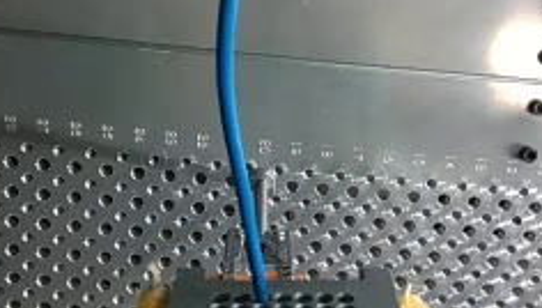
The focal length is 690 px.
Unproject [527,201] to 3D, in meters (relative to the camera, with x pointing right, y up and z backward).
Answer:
(0.167, -0.031, -0.451)

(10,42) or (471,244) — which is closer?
(10,42)

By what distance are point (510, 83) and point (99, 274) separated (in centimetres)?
29.2

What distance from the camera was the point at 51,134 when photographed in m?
0.439

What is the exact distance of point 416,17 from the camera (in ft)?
1.397

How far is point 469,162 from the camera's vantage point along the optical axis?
0.446 metres

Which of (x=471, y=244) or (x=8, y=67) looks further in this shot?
(x=471, y=244)

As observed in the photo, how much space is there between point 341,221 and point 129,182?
0.459 feet

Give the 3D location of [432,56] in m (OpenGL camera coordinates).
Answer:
(0.099, 0.059, -0.431)

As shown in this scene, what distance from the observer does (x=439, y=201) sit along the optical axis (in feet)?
1.496

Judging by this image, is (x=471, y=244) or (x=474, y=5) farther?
(x=471, y=244)

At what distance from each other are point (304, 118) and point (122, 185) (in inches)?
4.95

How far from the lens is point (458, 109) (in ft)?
1.438

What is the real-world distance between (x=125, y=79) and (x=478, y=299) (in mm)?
276

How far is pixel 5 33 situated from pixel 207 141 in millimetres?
136

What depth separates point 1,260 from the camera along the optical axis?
46.0 cm

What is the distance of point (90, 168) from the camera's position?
1.456 feet

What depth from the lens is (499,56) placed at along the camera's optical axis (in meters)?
0.431

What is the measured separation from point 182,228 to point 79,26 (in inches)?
5.51

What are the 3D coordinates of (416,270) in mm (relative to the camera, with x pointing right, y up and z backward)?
(99, -79, -465)

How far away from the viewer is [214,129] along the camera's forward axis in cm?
43.9
